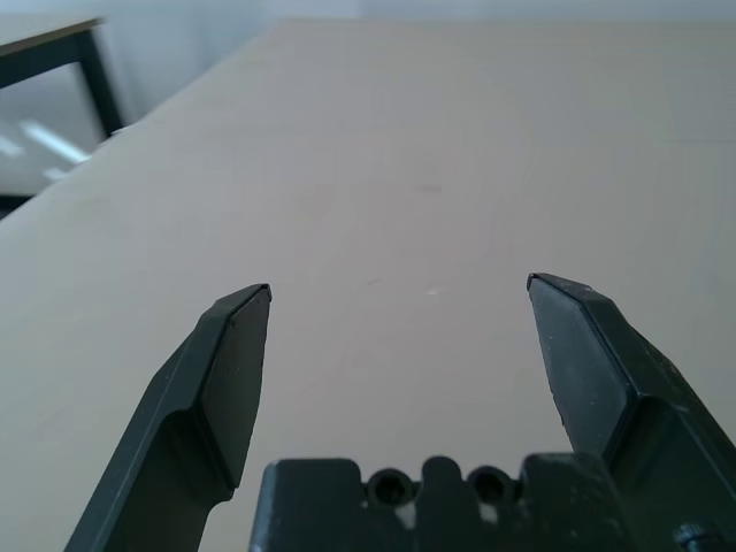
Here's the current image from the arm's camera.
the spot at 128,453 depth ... 2.7 in
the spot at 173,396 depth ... 3.1 in
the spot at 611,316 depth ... 3.6 in
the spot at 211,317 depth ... 3.8 in
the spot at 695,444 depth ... 2.7 in
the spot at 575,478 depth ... 2.4 in
